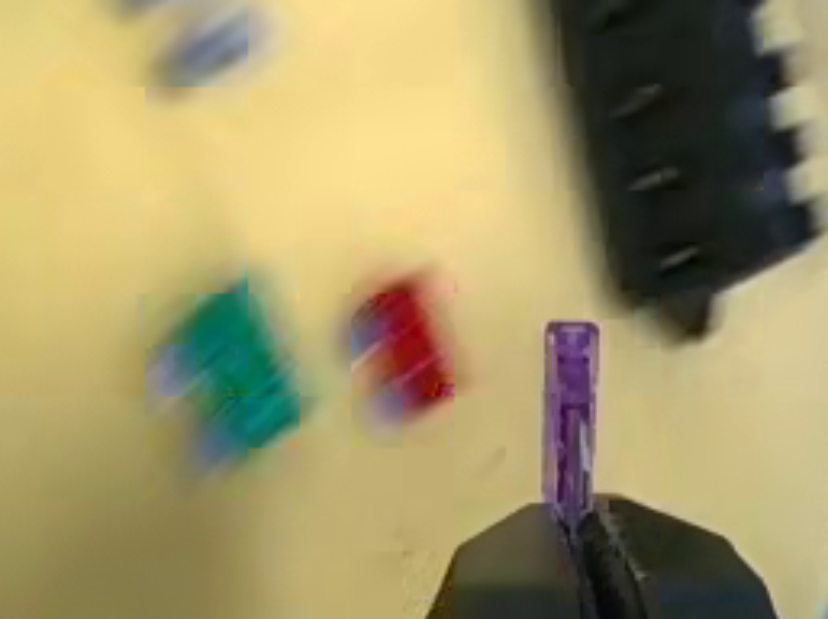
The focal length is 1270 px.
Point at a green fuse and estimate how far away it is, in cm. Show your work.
Pixel: (220, 365)
Edges: (190, 314), (262, 447)
Size in pixels = √((262 − 190)² + (447 − 314)²) = 151 px
True size ≈ 1.7 cm
Depth = focal length × true size / size in pixels = 1270 × 1.7 / 151 = 14.3 cm
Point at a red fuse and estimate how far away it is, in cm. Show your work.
Pixel: (394, 327)
Edges: (381, 292), (418, 412)
Size in pixels = √((418 − 381)² + (412 − 292)²) = 126 px
True size ≈ 1.7 cm
Depth = focal length × true size / size in pixels = 1270 × 1.7 / 126 = 17.1 cm
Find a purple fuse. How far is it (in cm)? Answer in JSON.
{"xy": [571, 336], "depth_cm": 11.4}
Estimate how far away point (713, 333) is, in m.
0.274
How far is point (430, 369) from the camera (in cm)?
17.8
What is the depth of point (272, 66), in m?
0.162
